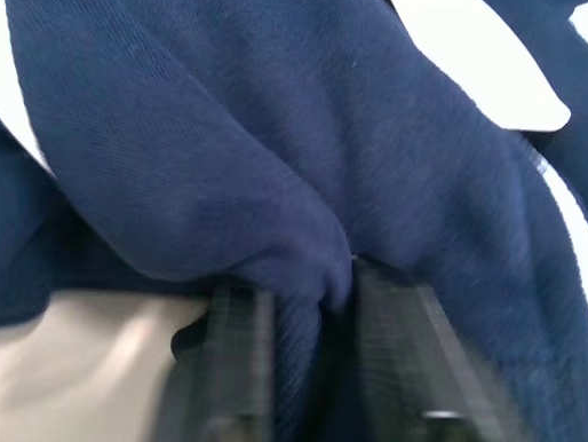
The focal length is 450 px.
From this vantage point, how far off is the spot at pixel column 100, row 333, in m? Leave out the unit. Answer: 0.089
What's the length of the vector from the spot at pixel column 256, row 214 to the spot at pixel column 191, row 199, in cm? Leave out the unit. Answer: 1.1
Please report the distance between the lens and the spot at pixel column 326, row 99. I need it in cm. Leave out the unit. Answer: 9.4
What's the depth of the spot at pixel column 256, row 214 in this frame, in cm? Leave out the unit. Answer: 7.5
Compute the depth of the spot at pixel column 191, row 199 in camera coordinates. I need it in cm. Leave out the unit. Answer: 7.1
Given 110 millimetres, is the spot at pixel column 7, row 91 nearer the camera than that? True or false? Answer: true
